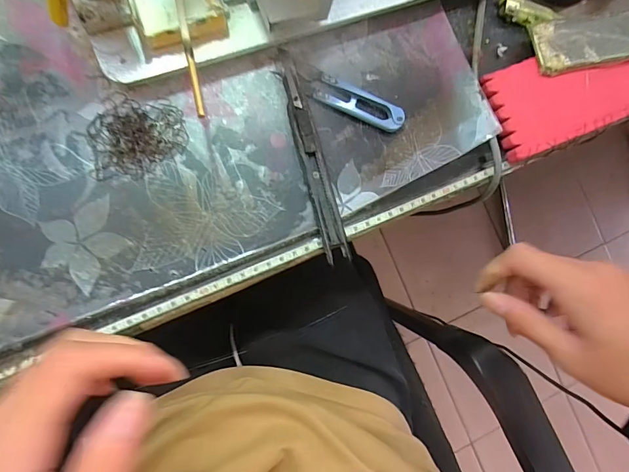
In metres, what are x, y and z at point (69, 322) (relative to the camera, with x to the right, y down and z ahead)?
(-0.160, 0.056, 0.253)

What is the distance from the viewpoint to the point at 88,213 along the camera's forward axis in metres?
0.262

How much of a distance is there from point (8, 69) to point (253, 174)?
17.6 cm

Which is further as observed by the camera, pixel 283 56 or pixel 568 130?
pixel 568 130

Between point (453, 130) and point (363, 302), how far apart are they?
0.195m

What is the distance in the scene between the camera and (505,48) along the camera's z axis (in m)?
0.318

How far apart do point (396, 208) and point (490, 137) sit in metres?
0.092

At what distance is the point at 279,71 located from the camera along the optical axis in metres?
0.290

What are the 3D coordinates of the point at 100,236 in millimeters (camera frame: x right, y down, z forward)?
(-144, 0, 262)

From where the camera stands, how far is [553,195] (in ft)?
3.571

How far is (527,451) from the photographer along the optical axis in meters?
0.345

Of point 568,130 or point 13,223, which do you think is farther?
point 568,130

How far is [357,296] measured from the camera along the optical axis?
16.08 inches

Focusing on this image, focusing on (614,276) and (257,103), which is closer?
(614,276)

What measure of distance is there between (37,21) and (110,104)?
0.242 feet

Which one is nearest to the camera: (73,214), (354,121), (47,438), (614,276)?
(47,438)

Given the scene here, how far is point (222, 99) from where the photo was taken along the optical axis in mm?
282

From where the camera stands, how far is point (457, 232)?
3.290 ft

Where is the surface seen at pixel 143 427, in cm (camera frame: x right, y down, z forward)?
(-7.5, 8.5, 17.2)

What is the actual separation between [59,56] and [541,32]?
362 mm

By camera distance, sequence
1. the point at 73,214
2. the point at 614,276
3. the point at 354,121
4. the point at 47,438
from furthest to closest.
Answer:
the point at 354,121, the point at 73,214, the point at 614,276, the point at 47,438

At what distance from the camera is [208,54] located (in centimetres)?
26.3

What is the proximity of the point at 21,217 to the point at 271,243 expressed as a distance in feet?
0.538
